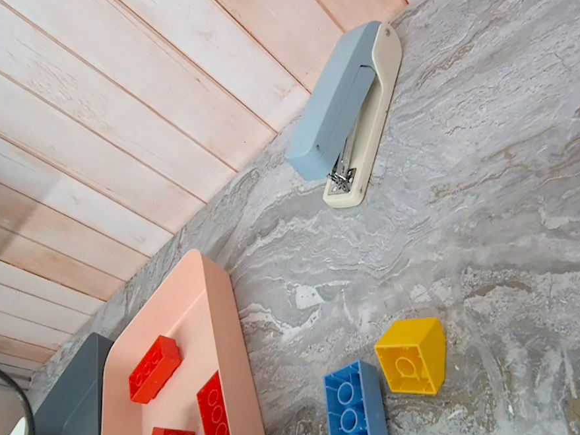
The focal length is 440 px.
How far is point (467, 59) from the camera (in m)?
0.344
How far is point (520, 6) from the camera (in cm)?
32.7
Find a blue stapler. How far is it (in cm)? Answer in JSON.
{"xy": [334, 145], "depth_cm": 34.4}
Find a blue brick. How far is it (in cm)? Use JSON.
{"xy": [352, 387], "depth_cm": 28.7}
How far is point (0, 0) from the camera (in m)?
0.416
